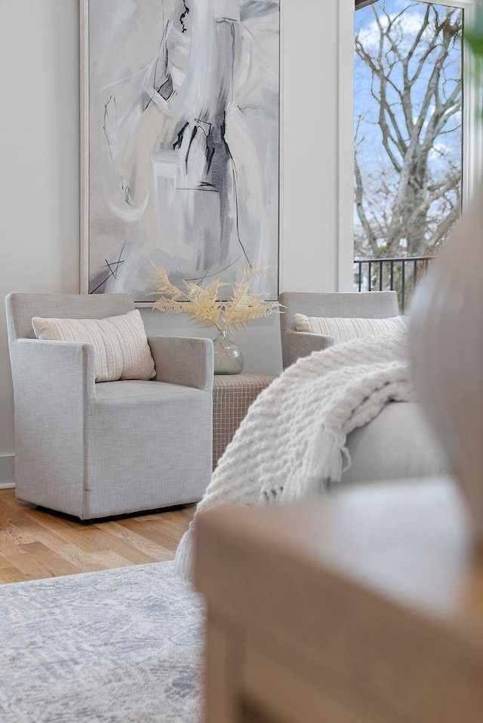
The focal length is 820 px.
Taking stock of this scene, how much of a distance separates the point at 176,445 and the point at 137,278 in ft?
3.75

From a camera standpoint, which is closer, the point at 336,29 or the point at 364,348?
the point at 364,348

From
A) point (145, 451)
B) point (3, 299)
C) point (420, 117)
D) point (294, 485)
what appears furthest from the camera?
point (420, 117)

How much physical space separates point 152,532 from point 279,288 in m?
1.98

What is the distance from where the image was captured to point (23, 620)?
7.13ft

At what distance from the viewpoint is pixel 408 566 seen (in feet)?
1.51

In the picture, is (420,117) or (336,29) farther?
(420,117)

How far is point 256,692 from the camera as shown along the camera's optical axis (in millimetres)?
523

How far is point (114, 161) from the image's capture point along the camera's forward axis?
4.17 m

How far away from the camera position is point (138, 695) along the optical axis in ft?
5.70

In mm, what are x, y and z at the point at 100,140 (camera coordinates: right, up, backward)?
(-711, 1117, -4125)

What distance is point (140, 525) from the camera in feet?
10.7

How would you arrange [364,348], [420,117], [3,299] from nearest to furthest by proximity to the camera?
[364,348]
[3,299]
[420,117]

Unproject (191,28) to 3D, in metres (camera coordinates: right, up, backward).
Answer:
(-0.27, 1.77, -4.34)

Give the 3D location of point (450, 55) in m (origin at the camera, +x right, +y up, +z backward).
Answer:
(1.89, 2.77, -7.39)

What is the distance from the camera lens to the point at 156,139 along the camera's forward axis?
4266 mm

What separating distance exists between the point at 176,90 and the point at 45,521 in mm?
2349

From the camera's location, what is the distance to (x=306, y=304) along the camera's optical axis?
4.34 metres

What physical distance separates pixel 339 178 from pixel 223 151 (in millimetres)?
829

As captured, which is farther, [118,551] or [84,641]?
[118,551]

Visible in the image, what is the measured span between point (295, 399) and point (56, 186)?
9.32 feet

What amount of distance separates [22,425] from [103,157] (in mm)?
1462

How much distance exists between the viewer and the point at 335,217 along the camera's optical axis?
4941 millimetres
